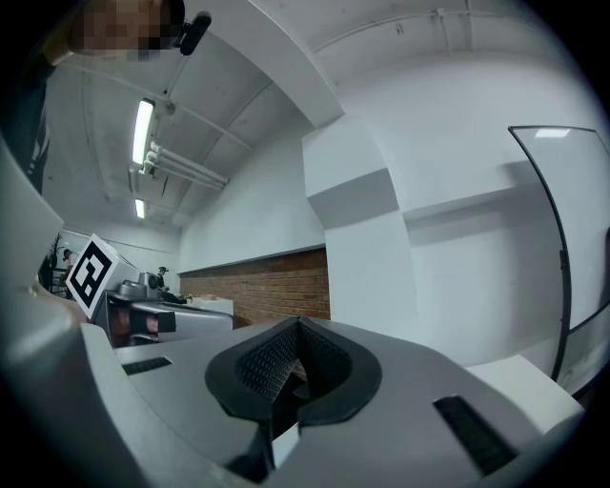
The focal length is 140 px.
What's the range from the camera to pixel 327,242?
78.8 centimetres.

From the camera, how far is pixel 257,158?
161.6 centimetres.

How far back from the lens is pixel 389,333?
51.3 centimetres.

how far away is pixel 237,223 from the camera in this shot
156.7 centimetres.

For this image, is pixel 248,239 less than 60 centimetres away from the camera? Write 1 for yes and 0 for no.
0

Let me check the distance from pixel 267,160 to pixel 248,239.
91.4 centimetres.

